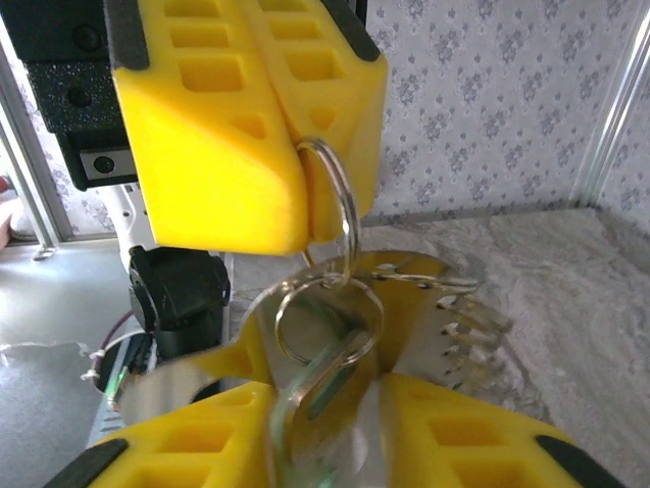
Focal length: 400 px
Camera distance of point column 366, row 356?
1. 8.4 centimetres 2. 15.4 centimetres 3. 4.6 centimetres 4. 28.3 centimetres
1. 8.4 centimetres
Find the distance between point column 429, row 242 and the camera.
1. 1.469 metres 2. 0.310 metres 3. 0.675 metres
3. 0.675 metres
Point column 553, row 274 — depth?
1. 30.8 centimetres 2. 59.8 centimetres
2. 59.8 centimetres
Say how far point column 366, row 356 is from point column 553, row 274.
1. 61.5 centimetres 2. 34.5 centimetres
1. 61.5 centimetres
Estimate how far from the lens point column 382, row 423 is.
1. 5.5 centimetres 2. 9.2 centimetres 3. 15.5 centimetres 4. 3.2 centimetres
2. 9.2 centimetres
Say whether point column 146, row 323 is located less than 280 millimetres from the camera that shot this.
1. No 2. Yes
1. No
